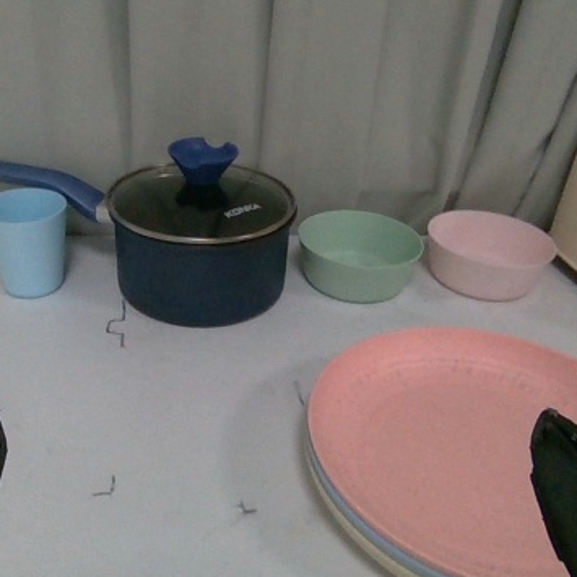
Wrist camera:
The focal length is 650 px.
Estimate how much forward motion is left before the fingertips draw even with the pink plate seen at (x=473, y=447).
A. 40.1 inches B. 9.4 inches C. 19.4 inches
B. 9.4 inches
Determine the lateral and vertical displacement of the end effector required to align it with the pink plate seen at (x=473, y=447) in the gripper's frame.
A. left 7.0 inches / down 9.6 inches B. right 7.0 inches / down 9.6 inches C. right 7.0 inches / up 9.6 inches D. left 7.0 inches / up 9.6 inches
B. right 7.0 inches / down 9.6 inches
